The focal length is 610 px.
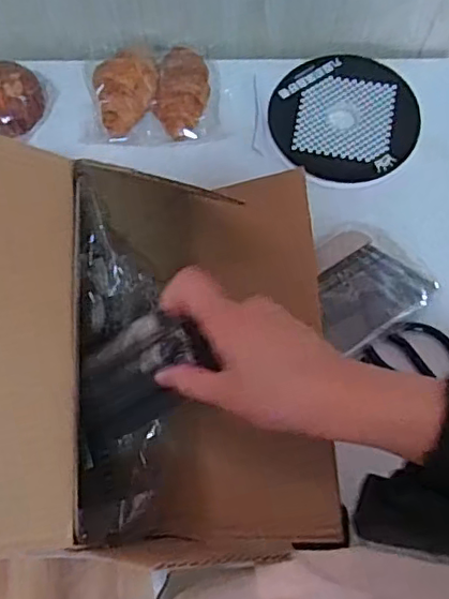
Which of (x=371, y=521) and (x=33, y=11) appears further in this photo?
(x=33, y=11)

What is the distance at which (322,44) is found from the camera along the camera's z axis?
78.1cm

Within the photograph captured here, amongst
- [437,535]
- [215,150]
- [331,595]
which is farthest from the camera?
[215,150]

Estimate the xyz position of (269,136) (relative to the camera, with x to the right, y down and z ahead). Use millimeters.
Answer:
(53, -196, 742)

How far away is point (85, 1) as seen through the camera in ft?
2.36

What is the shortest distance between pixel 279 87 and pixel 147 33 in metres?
0.18

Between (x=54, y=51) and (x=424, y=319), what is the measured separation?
58.0 cm

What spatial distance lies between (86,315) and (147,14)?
0.41 m

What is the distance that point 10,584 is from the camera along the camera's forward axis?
46.55 inches

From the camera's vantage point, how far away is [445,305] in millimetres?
718

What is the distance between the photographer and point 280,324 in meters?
0.36

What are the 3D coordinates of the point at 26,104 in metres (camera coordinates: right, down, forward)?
(-0.238, -0.233, 0.721)

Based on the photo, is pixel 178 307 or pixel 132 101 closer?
pixel 178 307

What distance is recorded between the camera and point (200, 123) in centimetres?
74.6

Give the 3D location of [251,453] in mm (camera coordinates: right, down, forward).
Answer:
(17, 104, 411)

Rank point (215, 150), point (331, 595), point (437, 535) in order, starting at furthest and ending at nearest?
point (215, 150) > point (437, 535) > point (331, 595)

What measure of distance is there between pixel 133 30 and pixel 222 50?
0.375 ft

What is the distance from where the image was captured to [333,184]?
0.73 meters

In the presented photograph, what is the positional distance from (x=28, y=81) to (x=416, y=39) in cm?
47.9

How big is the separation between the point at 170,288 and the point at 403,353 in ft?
1.23

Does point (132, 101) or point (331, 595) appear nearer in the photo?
point (331, 595)

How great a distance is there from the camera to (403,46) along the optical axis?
0.78m

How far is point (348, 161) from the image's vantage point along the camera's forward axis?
732mm
